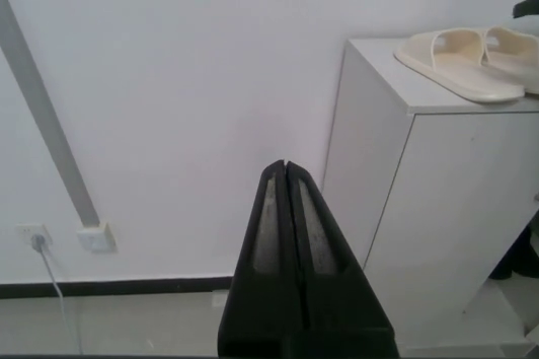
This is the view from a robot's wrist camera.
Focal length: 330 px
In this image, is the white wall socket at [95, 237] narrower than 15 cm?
Yes.

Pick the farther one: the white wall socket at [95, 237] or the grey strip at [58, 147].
As for the white wall socket at [95, 237] and the grey strip at [58, 147], the farther away is the white wall socket.

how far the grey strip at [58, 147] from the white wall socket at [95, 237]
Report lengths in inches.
Straight-line distance, the grey strip at [58, 147] to the white wall socket at [95, 237]: 10.5 in.

